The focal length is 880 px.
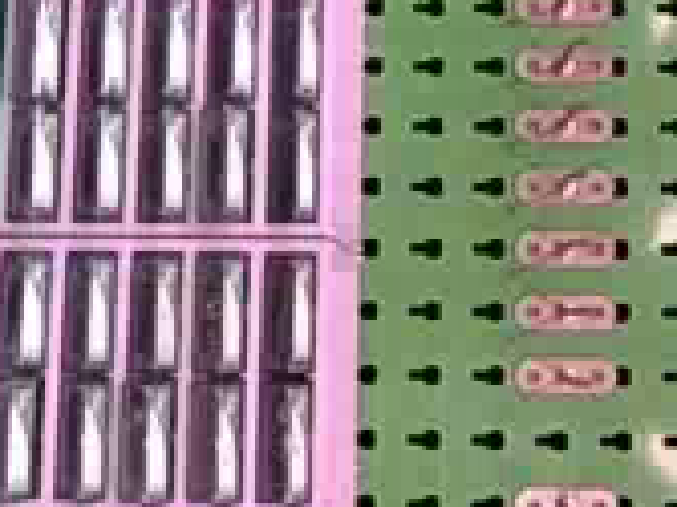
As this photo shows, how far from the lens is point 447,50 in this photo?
27.81 inches

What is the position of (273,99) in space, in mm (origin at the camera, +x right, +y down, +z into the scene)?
(-40, -100, 573)

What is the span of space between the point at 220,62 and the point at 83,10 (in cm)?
9.8

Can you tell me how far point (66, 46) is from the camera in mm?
592

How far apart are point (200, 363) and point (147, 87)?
0.598 feet

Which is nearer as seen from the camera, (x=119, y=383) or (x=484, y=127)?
(x=119, y=383)

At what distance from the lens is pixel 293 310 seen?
55.2 centimetres

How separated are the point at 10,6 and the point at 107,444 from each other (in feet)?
0.953

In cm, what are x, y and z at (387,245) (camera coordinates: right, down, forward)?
(4.1, -0.7, 70.3)

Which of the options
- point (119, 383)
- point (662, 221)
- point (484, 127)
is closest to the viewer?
point (119, 383)

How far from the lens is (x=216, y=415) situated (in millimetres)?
556

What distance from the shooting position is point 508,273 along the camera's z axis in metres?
0.686

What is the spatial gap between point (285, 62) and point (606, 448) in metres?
0.375

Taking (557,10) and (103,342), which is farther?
(557,10)

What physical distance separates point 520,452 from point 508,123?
26.0 cm

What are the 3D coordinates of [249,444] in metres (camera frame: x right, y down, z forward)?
(-0.052, 0.116, 0.551)

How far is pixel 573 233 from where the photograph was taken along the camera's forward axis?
680 mm

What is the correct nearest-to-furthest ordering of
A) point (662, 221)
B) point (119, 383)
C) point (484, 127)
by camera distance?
point (119, 383) → point (662, 221) → point (484, 127)

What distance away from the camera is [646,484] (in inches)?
25.88

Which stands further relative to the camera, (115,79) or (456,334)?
(456,334)

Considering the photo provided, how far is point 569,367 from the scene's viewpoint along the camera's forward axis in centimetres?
67.2

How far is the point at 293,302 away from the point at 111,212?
0.132 m

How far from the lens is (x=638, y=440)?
66.0 centimetres
